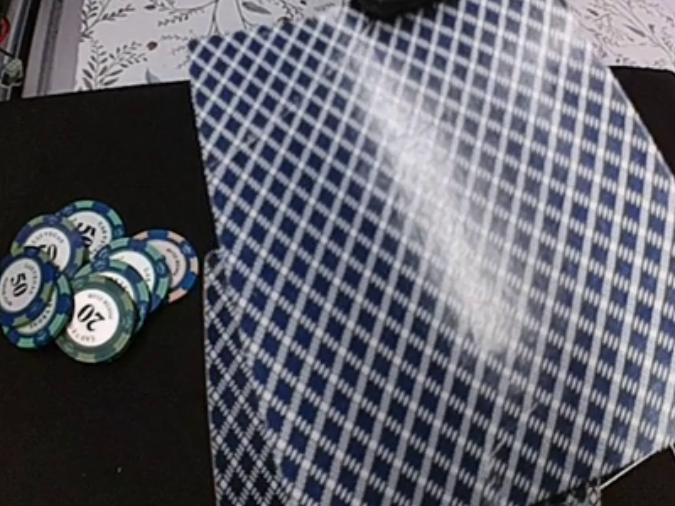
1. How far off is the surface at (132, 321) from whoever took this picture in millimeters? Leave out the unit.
240
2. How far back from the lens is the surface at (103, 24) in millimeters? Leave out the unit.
350
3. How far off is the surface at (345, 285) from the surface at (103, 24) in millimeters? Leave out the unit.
358
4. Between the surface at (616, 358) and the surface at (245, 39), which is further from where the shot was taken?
surface at (245, 39)
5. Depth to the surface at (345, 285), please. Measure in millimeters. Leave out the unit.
72
